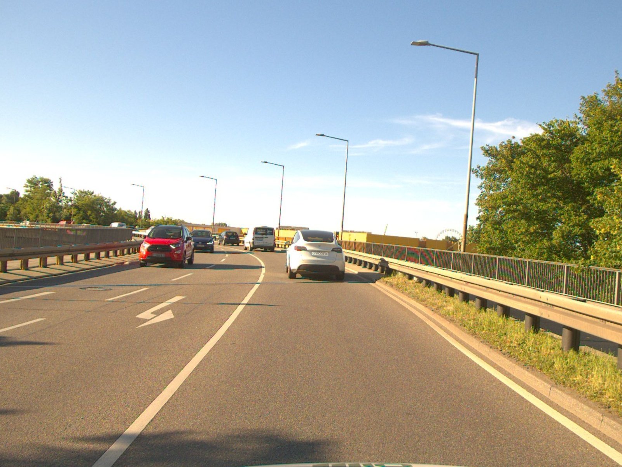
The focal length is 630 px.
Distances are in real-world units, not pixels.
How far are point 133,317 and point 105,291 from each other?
484 centimetres

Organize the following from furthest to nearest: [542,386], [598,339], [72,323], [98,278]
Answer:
[98,278] > [72,323] > [598,339] > [542,386]

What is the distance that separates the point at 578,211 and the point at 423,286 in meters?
6.92

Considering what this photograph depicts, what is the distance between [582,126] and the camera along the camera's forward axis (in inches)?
818

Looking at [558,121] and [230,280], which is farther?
[558,121]

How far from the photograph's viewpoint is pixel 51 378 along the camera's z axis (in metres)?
6.55

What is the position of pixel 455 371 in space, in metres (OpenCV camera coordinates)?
(1.67, 1.51, 7.19)

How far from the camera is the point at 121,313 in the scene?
38.0 feet

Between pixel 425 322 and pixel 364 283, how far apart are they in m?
8.76

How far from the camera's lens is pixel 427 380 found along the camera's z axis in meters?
6.74

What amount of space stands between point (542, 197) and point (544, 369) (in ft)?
49.4

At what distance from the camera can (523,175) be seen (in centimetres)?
2096

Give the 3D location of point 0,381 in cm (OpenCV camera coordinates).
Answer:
(-310, 141, 636)

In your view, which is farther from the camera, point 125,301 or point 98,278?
point 98,278

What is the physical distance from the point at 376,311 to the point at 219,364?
597 cm

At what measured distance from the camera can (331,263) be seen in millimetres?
20275

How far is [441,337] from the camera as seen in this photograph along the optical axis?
960 centimetres

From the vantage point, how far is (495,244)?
2235 cm

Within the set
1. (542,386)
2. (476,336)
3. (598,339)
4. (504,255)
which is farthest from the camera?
(504,255)

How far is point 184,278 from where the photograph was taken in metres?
20.4

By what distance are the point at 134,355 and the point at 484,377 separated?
4219 millimetres

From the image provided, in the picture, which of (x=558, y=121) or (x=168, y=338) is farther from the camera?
(x=558, y=121)

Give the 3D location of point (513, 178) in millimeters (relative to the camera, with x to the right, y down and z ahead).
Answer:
(7254, -1877, 22299)
